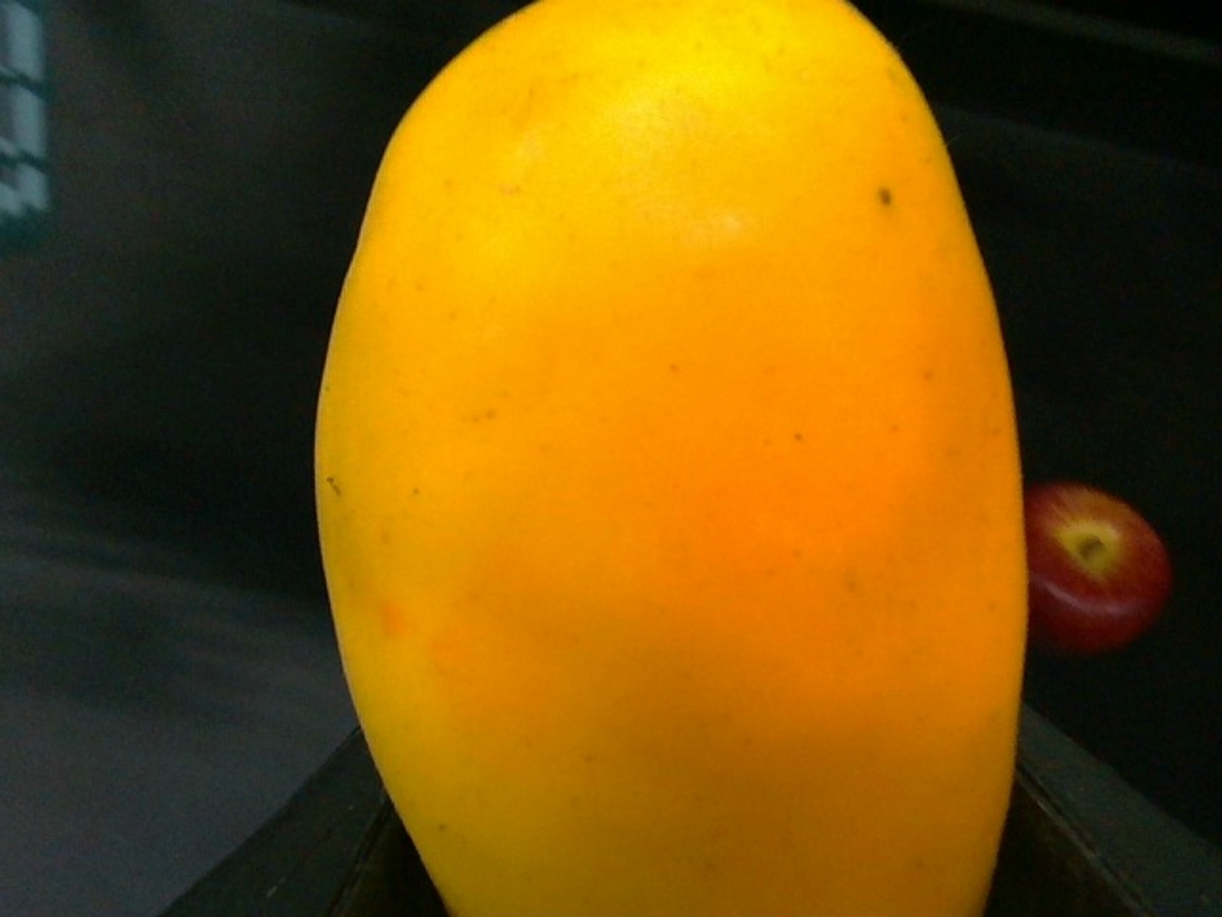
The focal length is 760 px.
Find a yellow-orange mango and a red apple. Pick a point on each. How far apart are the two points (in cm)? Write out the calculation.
Yellow-orange mango: pixel (669, 497), depth: about 5.6 cm
Red apple: pixel (1095, 564), depth: about 32.1 cm
Difference across the image: about 20.5 cm
Depth difference = 32.1 - 5.6 = 26.5 cm
Total distance = sqrt(difference across the image^2 + depth difference^2) = sqrt(20.5^2 + 26.5^2) = 33.5 cm
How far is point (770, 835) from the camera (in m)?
0.058
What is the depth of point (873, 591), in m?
0.057
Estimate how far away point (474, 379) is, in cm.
5.8
